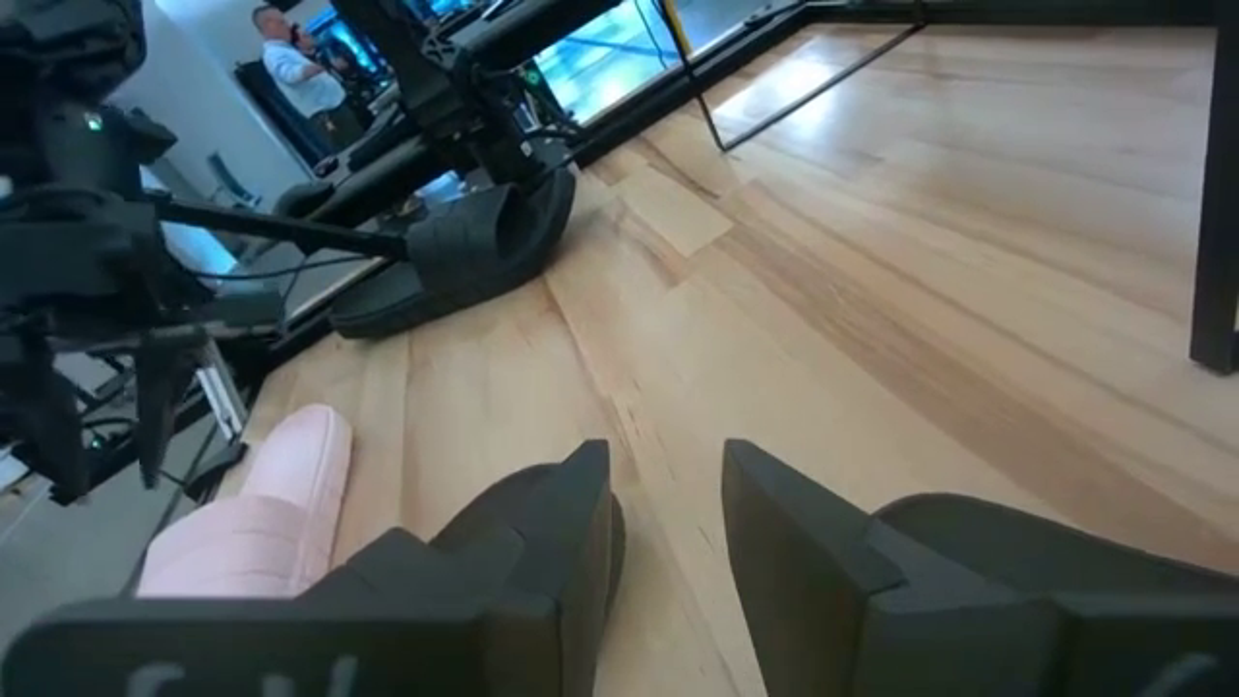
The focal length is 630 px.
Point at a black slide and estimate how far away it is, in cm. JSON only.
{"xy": [484, 244], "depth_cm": 51.4}
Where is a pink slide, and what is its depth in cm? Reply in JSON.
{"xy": [246, 548], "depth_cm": 35.2}
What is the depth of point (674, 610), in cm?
23.5
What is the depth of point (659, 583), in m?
0.247
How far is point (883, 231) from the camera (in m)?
0.345
